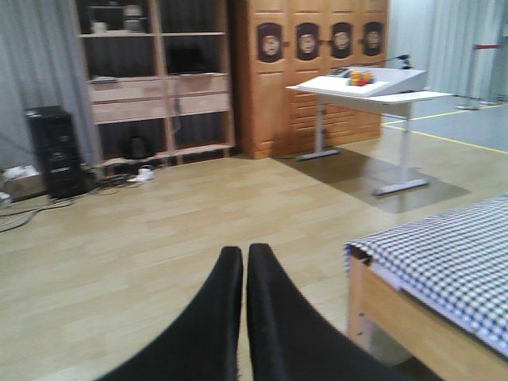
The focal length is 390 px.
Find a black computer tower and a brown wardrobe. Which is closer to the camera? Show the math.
Black computer tower: at (55, 152), depth ~ 280.1 cm
Brown wardrobe: at (317, 64), depth ~ 377.4 cm
Compare the depths: 280.1 < 377.4
Closer to the camera: black computer tower
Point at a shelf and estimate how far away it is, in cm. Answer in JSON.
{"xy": [159, 78], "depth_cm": 331.2}
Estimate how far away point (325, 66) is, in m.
3.822
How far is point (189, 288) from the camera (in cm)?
178.1
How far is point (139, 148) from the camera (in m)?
3.406
